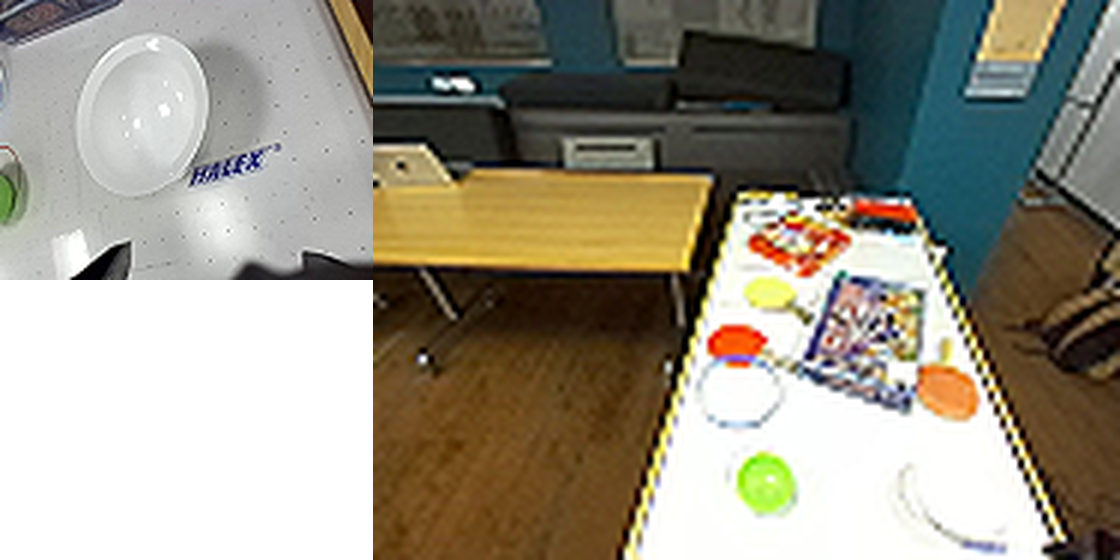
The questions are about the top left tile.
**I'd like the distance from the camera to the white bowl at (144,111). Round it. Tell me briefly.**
The estimated depth of the white bowl at (144,111) from the camera is 12 inches.

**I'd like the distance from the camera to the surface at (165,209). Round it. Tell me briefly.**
The estimated depth of the surface at (165,209) from the camera is 12 inches.

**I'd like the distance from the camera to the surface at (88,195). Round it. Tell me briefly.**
The estimated depth of the surface at (88,195) from the camera is 14 inches.

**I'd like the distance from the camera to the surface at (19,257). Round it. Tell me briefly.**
The estimated depth of the surface at (19,257) from the camera is 16 inches.

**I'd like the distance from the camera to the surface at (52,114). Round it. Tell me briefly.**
The estimated depth of the surface at (52,114) from the camera is 16 inches.

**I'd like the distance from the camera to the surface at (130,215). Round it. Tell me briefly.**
The estimated depth of the surface at (130,215) from the camera is 13 inches.

